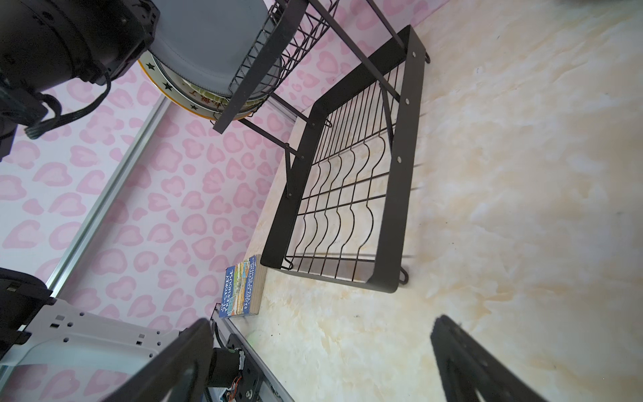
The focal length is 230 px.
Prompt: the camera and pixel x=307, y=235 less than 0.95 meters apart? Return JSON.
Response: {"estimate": true}

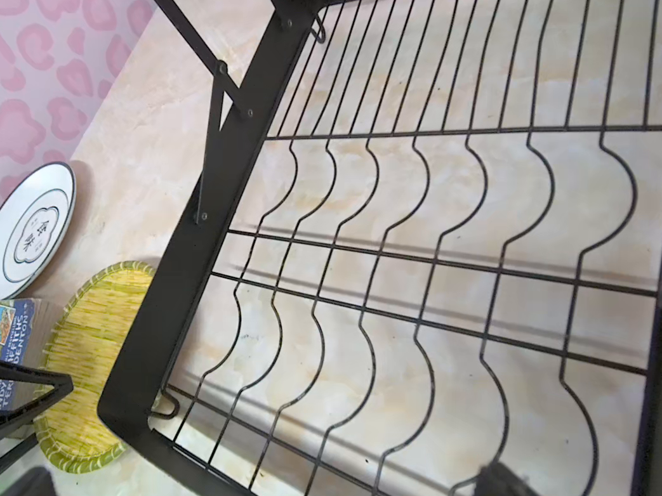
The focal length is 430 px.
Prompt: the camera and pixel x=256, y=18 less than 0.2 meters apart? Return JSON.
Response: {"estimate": false}

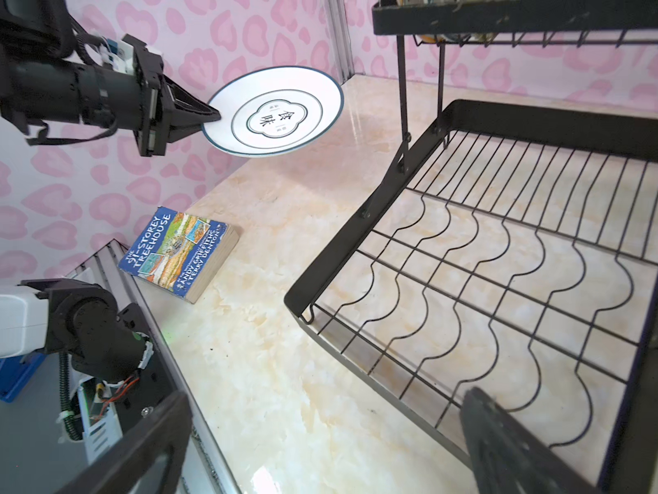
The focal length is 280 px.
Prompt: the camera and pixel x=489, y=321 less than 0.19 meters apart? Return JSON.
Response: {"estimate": false}

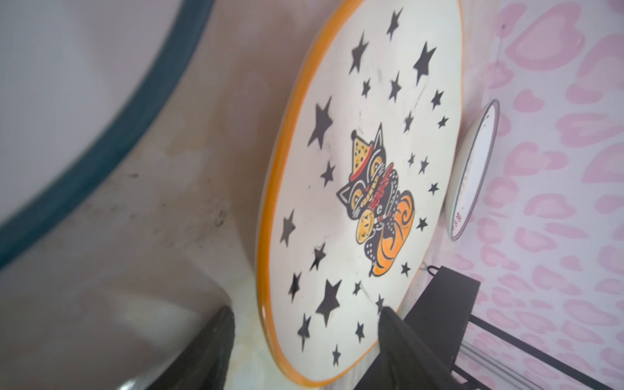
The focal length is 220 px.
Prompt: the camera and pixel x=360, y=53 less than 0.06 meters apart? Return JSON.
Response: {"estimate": false}

